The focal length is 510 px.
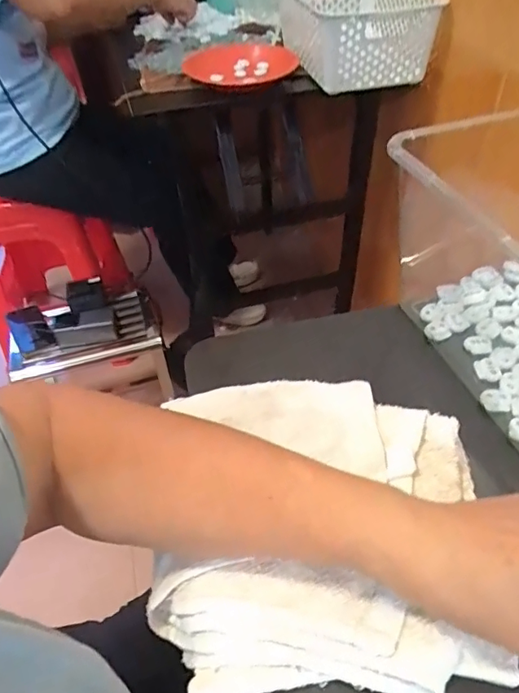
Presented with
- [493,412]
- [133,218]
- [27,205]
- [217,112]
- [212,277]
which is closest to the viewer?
[493,412]

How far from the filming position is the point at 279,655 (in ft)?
0.855

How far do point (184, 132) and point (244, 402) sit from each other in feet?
2.705

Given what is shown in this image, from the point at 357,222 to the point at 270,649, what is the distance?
100.7 cm

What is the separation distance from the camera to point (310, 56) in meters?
0.923

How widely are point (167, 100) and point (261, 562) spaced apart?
85.3 cm

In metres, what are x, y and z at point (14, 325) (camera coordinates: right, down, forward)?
(-0.541, -0.043, 1.143)

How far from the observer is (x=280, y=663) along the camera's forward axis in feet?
0.849

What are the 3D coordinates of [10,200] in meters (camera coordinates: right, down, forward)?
(-0.562, -0.327, 1.185)

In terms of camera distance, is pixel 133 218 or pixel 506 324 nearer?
pixel 506 324

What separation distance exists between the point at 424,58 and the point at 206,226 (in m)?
0.711

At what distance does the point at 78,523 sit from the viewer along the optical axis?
0.303 m

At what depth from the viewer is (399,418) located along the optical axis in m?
0.362

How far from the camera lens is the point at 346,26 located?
80.9cm

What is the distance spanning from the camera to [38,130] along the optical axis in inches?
42.71

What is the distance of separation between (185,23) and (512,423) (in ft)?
4.093

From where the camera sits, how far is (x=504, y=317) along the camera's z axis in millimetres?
449

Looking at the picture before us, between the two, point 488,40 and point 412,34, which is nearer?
point 488,40

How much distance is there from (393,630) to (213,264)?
4.642 feet

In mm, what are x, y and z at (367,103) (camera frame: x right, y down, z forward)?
(201, -446, 976)

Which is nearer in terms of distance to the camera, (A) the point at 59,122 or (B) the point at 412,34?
(B) the point at 412,34

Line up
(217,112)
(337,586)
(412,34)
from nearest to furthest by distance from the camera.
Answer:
(337,586)
(412,34)
(217,112)

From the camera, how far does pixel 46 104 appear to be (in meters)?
1.087
